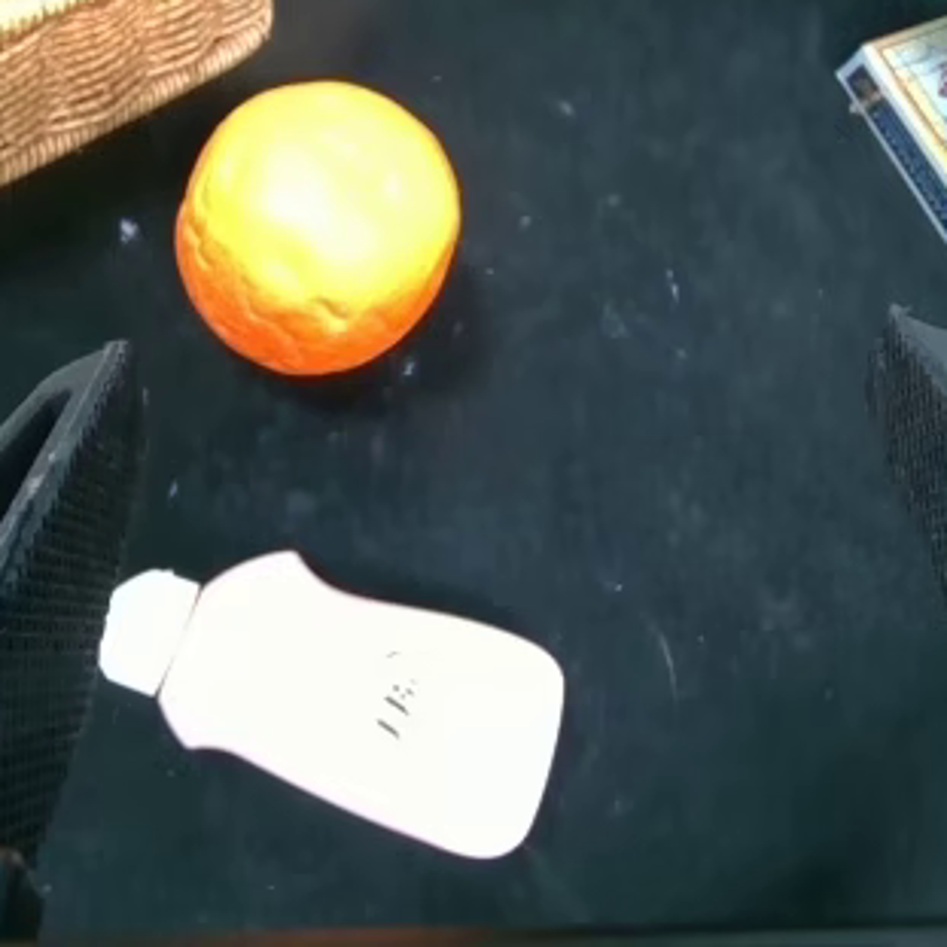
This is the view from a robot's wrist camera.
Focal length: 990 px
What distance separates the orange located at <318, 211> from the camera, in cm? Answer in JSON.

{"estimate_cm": 23.0}

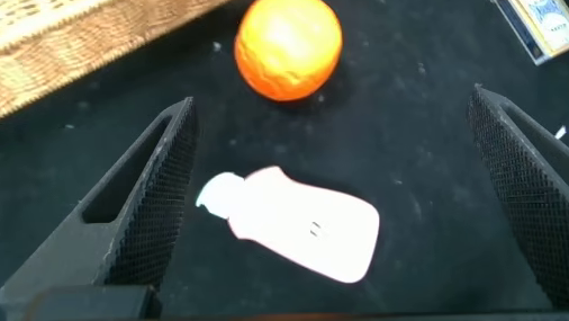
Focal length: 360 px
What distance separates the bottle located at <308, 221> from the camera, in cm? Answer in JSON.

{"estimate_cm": 23.0}

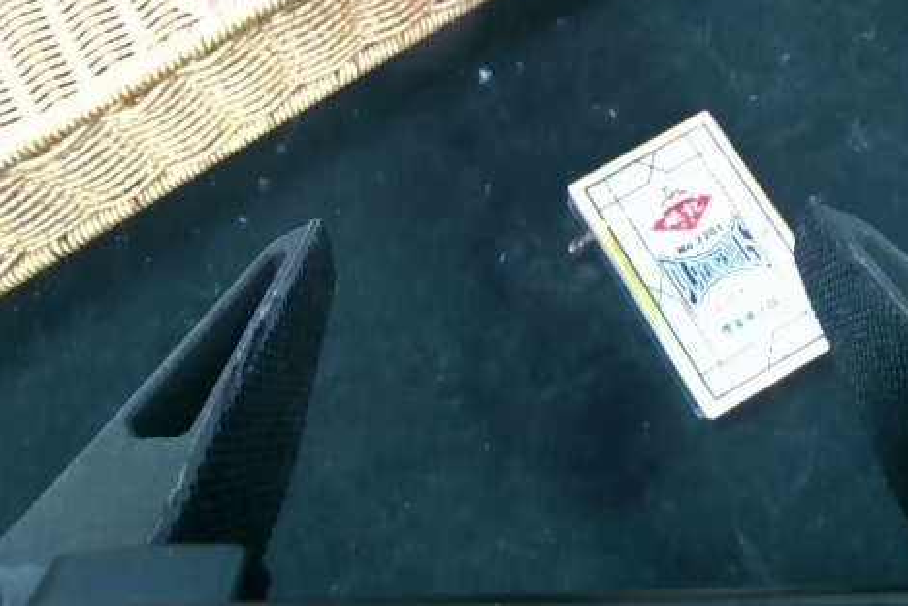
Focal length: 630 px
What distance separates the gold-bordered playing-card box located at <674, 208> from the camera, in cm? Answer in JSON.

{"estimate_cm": 22.9}

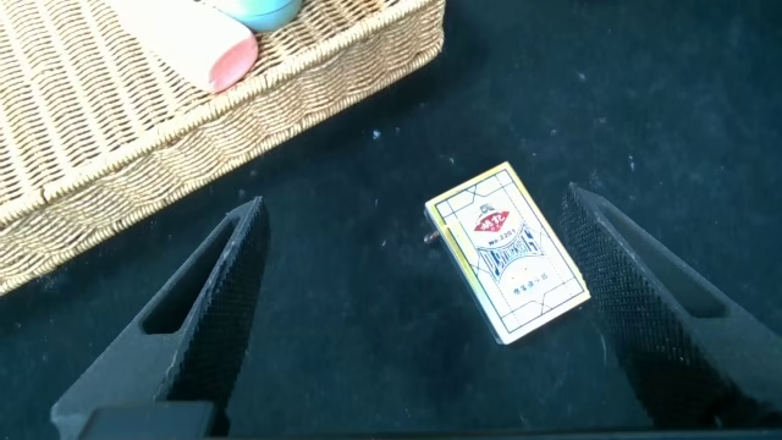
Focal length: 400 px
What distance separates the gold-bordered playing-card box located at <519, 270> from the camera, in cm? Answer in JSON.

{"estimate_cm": 23.5}

